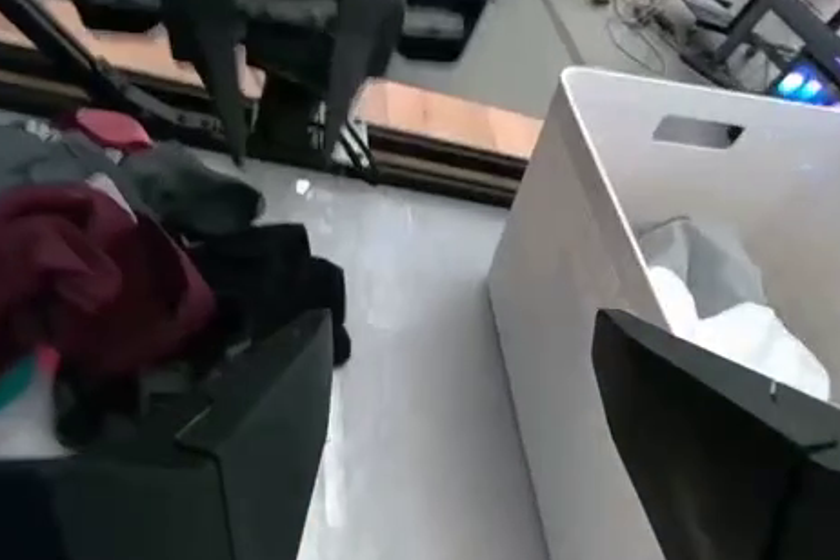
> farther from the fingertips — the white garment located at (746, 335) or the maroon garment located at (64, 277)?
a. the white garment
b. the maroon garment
a
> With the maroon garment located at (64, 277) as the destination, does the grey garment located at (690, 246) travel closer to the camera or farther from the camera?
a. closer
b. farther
a
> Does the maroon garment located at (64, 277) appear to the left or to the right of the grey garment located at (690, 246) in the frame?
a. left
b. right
a
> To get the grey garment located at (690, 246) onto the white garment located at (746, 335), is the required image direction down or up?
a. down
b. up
a
